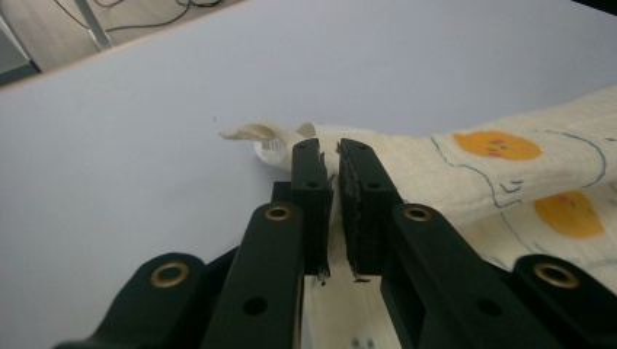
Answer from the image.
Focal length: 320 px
What is the distance between pixel (422, 35) and pixel (281, 21), measured point to point?
a. 37 mm
b. 130 mm
c. 69 mm
d. 245 mm
b
How much distance separates the camera from pixel (281, 21)?
a. 298 mm
b. 151 mm
a
Estimate the camera's range to pixel (223, 103).
a. 135 mm
b. 229 mm
b
